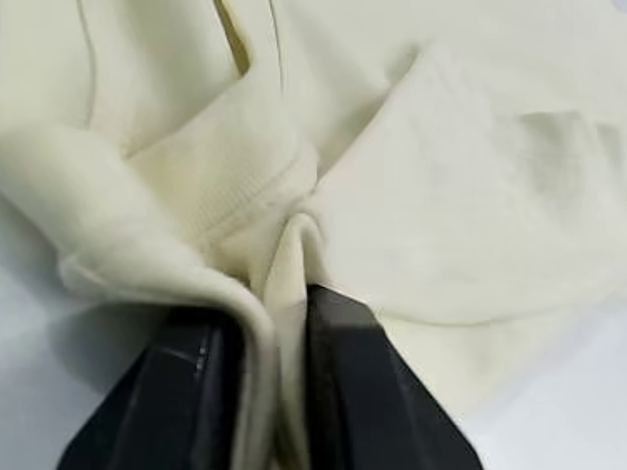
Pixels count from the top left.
Q: Point to the cloth, then give the depth in millimeters. If it isn't there, say "n/a".
A: (269, 342), 73 millimetres
